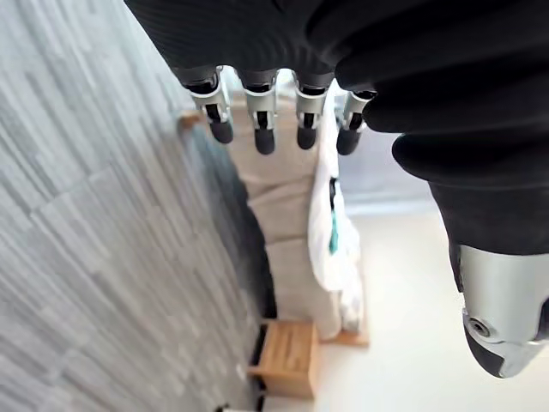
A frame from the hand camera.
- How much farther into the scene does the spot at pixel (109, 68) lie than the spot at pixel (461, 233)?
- 80.2 cm
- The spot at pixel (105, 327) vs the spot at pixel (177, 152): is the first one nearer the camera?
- yes
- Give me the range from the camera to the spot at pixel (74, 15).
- 75.1 cm
